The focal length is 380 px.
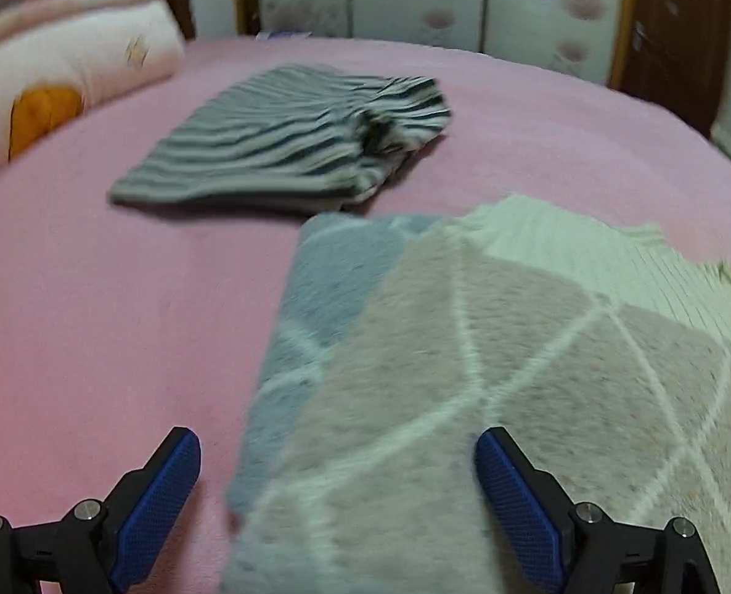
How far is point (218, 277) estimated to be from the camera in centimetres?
18.5

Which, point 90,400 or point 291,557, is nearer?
point 291,557

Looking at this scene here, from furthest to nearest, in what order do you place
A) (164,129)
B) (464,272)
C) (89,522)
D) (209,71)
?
(209,71), (164,129), (464,272), (89,522)

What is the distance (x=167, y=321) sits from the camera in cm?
16.2

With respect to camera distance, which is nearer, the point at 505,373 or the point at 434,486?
the point at 434,486

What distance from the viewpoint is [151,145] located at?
13.46 inches

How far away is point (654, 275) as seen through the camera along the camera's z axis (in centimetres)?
18.4

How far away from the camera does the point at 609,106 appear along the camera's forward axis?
2.269 feet

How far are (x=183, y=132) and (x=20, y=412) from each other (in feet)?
0.857

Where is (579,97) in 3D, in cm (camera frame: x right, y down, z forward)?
(51.2, -47.9, 70.1)

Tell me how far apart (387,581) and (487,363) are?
7.6 cm

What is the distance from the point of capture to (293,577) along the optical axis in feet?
0.218

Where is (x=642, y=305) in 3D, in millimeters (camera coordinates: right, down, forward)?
(133, 1, 146)

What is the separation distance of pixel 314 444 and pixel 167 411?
7.0cm

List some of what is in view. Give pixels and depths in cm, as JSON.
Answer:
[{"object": "knitted sweater", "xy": [489, 345], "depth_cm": 12.6}, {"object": "pink bed", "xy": [26, 314], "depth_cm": 15.7}, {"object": "grey striped garment", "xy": [284, 140], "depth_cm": 23.3}]

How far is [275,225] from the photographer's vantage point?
0.216m

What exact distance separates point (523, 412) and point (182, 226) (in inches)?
8.60

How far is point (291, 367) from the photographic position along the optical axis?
0.125 m
